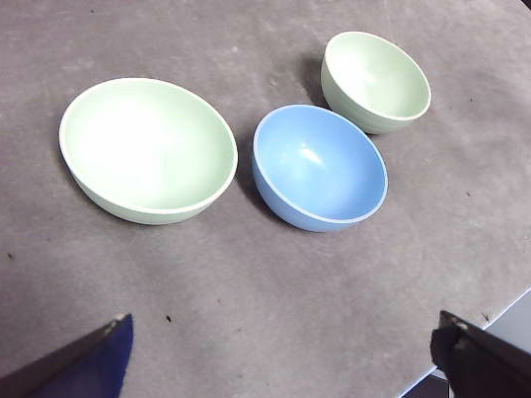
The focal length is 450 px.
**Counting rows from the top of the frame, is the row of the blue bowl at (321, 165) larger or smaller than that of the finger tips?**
smaller

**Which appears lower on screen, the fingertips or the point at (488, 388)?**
the point at (488, 388)

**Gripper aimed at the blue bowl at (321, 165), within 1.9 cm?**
no

